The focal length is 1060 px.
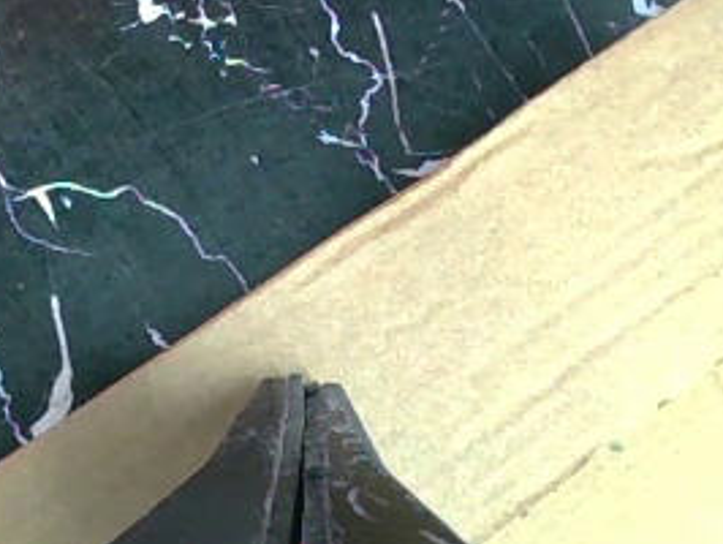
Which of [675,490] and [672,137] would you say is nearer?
[672,137]

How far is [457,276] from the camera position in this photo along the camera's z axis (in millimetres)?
159

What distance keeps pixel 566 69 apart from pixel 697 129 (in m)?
0.10

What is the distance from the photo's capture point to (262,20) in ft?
0.83

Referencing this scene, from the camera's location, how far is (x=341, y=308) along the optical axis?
156 mm

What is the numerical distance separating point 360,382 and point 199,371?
23mm

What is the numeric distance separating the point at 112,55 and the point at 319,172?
0.06m

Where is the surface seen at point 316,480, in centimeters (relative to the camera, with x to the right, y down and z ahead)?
(-0.4, 2.0, 10.4)

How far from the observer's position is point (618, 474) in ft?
0.81

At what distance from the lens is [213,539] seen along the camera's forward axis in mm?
87

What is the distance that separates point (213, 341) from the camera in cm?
15.3

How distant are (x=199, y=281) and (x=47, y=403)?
43mm

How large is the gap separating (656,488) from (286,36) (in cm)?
13.7

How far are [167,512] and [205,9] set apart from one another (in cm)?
17.8

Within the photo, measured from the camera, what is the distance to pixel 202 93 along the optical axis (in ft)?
0.81

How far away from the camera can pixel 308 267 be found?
15.6 centimetres

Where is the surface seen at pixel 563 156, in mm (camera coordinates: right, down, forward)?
(31, -18, 164)

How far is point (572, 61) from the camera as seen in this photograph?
10.35 inches

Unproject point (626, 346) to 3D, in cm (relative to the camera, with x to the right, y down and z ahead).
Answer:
(4.0, 1.1, 16.1)
